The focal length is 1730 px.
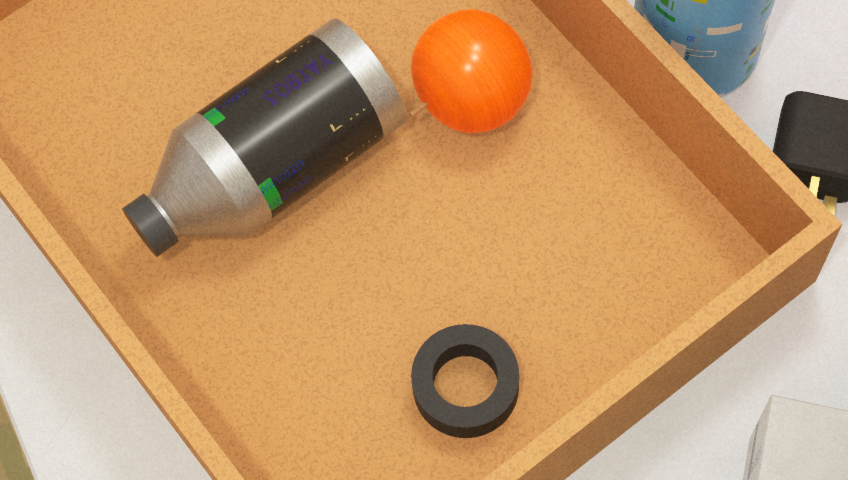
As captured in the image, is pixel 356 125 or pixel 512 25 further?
pixel 512 25

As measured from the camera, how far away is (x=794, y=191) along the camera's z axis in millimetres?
812

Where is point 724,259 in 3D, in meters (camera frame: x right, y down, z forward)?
(0.153, 0.010, 0.878)

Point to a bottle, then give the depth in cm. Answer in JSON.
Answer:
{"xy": [269, 140], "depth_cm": 84.4}

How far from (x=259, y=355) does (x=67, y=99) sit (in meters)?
0.183

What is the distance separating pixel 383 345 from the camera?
86.8 cm

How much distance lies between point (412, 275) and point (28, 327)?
198mm

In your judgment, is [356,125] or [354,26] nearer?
[356,125]

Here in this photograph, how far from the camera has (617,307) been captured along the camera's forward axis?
2.855 ft

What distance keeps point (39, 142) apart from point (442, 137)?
215 millimetres

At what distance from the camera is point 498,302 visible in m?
0.874

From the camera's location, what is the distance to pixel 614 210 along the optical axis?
890mm

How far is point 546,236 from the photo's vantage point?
34.90 inches

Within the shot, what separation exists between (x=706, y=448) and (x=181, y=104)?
0.330 metres

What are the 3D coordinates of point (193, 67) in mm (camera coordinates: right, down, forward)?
(-125, -93, 932)

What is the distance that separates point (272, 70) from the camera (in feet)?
2.827

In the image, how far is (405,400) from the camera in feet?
2.810
